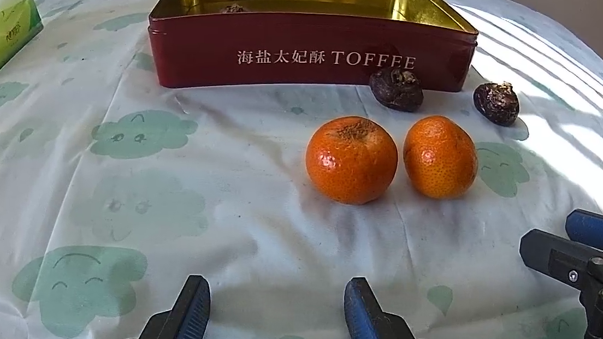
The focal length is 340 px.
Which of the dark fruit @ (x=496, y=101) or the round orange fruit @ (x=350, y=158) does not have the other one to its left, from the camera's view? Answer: the round orange fruit
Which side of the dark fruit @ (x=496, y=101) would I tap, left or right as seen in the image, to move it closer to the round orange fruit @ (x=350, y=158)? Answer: right
